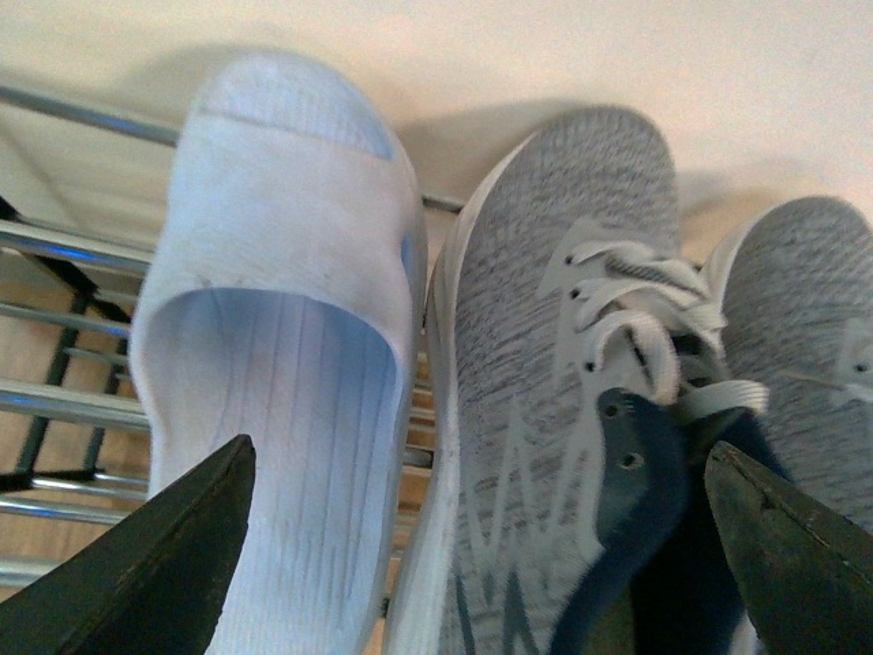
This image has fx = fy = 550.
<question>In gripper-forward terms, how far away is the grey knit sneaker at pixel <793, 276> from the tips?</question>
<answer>144 mm</answer>
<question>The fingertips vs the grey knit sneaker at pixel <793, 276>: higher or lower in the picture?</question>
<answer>lower</answer>
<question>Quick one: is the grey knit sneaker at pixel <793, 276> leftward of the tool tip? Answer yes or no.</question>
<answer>no</answer>
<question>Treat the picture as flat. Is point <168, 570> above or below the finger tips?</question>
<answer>below</answer>
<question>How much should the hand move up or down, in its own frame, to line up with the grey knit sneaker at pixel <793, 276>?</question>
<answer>down: 28 mm</answer>
